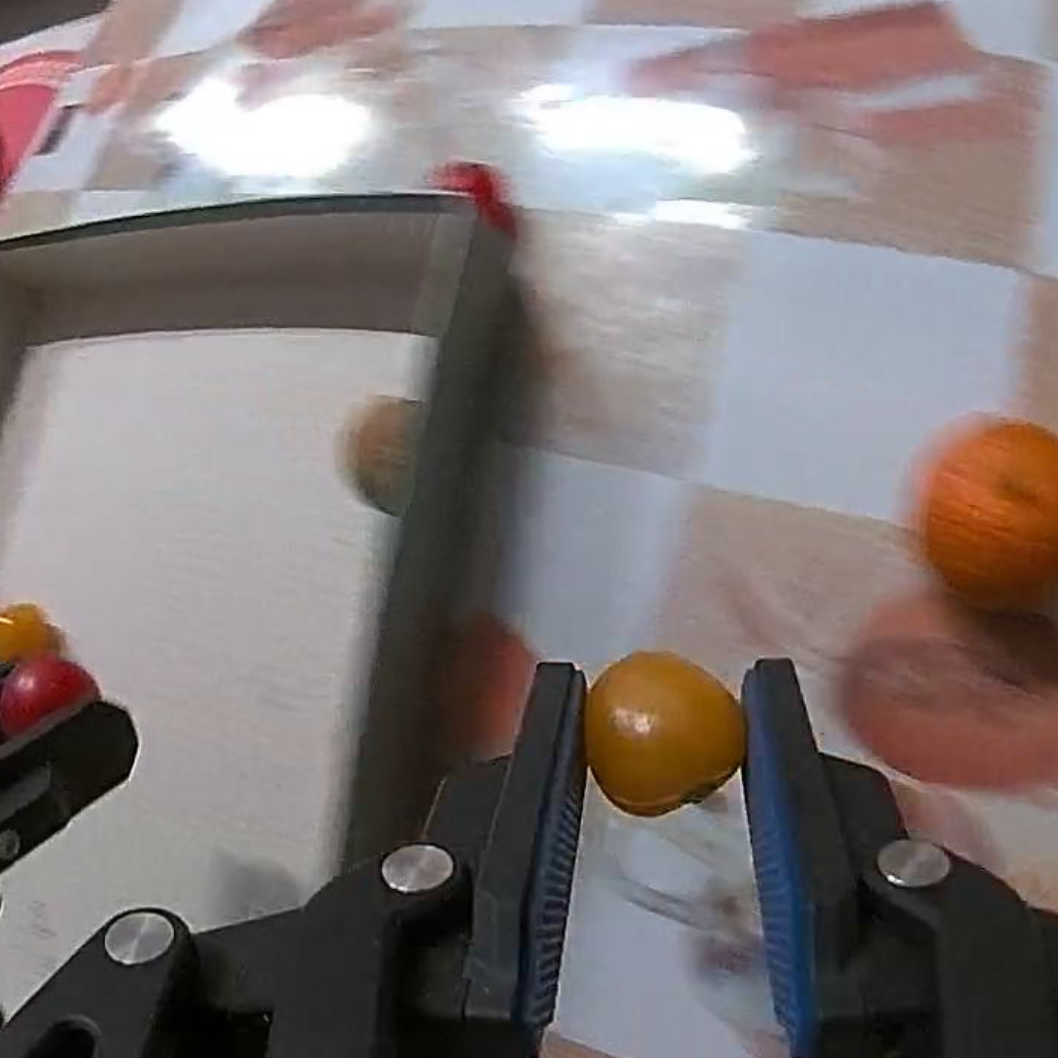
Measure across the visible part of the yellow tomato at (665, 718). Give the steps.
Physical size: about 2.2 cm
Edge pixels: (665, 652), (665, 815)
Apparent size = 815 - 652 = 163 px
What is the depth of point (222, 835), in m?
0.199
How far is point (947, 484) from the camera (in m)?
0.161
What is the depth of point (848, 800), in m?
0.092
